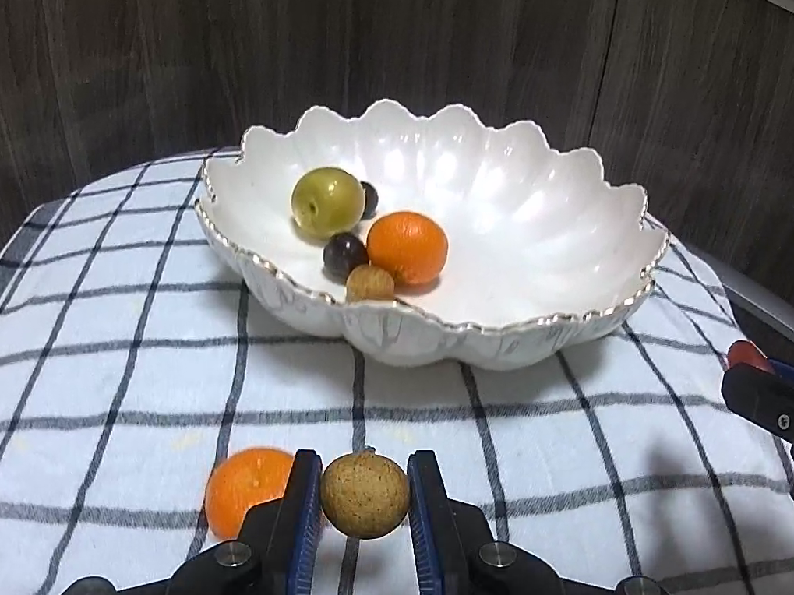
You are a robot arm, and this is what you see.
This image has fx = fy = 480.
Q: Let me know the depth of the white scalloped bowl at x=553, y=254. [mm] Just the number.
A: 315
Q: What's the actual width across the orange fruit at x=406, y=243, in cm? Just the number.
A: 5
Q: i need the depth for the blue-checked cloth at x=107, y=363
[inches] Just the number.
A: 9
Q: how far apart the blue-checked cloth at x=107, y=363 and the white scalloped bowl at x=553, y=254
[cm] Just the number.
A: 30
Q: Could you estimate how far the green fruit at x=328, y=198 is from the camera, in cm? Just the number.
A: 29
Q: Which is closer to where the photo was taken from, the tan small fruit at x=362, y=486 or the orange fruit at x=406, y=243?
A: tan small fruit
